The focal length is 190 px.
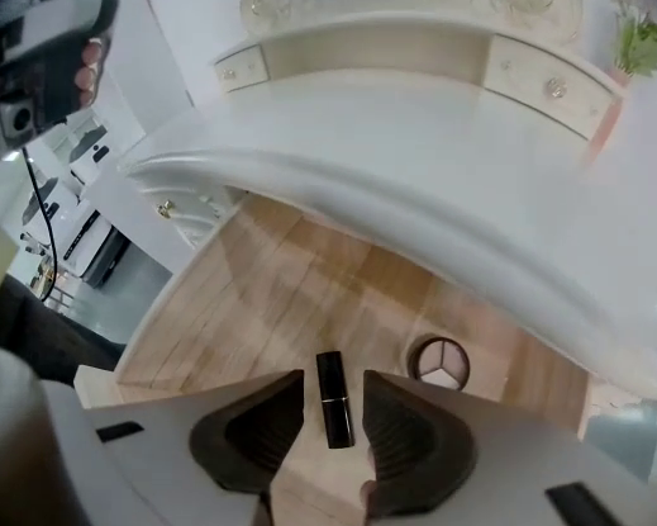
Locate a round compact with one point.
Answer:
(442, 364)

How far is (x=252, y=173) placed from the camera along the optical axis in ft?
0.364

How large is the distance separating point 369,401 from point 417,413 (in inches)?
1.71

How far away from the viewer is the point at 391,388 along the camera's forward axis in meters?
0.072

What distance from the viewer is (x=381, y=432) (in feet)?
0.231

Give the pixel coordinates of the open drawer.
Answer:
(247,293)

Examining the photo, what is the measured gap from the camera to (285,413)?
0.230ft

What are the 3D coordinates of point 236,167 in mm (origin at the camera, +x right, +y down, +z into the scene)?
(-62, -64, 117)

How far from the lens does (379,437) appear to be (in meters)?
0.072

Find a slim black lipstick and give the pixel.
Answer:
(334,402)

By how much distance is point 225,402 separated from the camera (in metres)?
0.050

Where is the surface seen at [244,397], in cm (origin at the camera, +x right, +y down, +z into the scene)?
(-3.0, 4.7, 5.5)

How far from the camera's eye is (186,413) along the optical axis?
0.039m

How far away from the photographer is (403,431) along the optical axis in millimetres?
55

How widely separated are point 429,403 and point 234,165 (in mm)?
167
